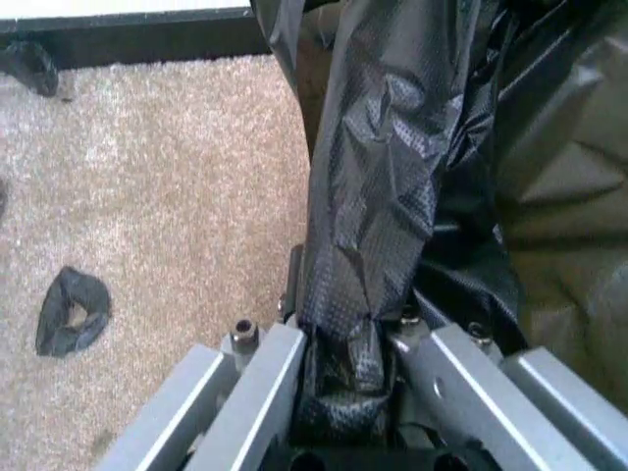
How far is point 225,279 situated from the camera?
1.078ft

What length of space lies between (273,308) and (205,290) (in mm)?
70

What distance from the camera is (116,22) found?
33.6cm

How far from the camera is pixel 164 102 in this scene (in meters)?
0.368

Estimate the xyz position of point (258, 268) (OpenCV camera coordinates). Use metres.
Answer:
(-0.057, 0.024, 0.335)

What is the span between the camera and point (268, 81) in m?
0.391

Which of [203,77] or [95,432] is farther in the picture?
[203,77]

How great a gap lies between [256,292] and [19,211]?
9.83 inches

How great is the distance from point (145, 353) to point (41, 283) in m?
0.117

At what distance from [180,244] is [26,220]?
0.504 feet

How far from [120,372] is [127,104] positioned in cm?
22.2

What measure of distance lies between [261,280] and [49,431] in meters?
0.210

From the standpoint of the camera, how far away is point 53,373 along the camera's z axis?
291mm

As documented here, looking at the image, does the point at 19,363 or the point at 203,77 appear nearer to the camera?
the point at 19,363

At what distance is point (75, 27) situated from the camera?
330mm

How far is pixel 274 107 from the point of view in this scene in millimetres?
385

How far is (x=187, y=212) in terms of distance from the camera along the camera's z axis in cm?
34.1

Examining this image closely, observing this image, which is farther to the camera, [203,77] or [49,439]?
[203,77]

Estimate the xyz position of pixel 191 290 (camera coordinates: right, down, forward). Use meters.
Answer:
(-0.123, 0.040, 0.322)

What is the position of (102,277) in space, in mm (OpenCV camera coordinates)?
(-211, 29, 316)

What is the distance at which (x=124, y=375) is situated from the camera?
0.296m
